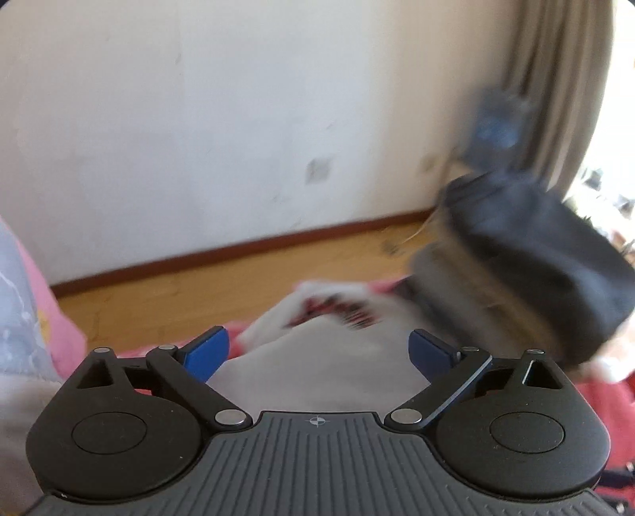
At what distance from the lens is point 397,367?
0.907 feet

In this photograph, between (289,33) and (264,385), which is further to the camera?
(289,33)

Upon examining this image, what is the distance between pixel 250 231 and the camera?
41.93 inches

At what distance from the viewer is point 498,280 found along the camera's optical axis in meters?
0.219

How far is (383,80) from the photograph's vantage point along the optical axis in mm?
830

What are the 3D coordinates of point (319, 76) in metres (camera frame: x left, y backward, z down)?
(0.002, -0.768, -0.555)

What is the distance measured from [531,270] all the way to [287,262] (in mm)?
972

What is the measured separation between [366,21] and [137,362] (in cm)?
98.2

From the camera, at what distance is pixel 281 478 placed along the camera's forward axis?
4.4 centimetres

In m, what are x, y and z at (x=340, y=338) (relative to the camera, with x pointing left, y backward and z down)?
(-0.021, -0.294, 0.075)

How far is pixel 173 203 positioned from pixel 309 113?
0.522 meters

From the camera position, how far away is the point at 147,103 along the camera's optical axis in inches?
25.26

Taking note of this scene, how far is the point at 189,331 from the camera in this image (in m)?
0.872

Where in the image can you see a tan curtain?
(556, 79)

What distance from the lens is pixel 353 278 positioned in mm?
1092

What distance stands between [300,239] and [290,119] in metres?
0.474

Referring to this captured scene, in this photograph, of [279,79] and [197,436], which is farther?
[279,79]

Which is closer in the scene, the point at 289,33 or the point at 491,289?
the point at 491,289
